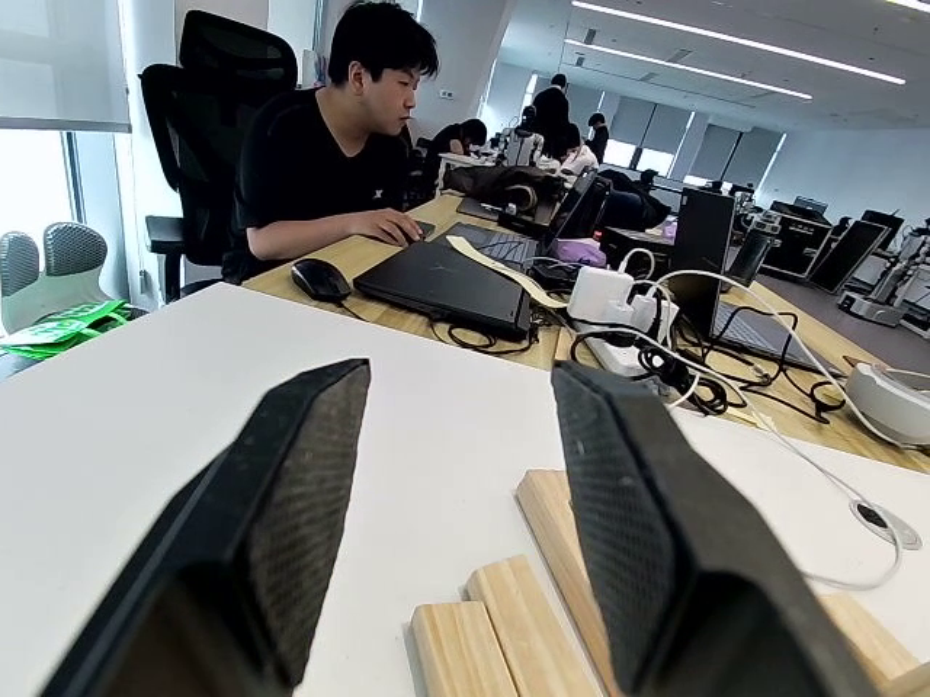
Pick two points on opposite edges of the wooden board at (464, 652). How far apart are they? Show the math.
True size ≈ 3.8 cm
Edges: (420, 663), (498, 644)
Apparent size = √((498 − 420)² + (663 − 644)²) = 80 px
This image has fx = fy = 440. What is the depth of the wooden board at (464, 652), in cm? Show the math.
Depth = focal length × true size / apparent size = 440 × 3.8 / 80 = 20.9 cm
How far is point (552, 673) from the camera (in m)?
0.209
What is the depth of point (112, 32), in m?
1.283
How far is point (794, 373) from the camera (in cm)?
75.7
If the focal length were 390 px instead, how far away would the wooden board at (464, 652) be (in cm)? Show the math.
Depth = focal length × true size / apparent size = 390 × 3.8 / 80 = 18.5 cm
